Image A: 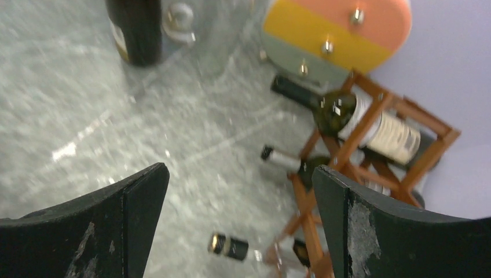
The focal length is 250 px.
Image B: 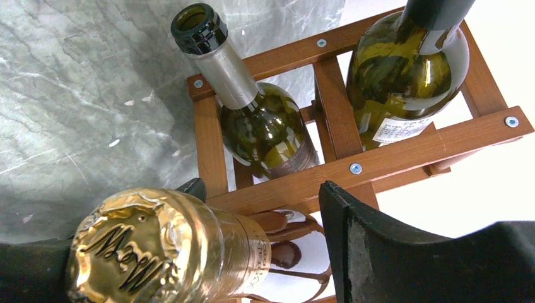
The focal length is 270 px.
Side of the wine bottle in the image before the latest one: left.
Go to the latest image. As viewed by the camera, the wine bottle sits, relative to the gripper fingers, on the right.
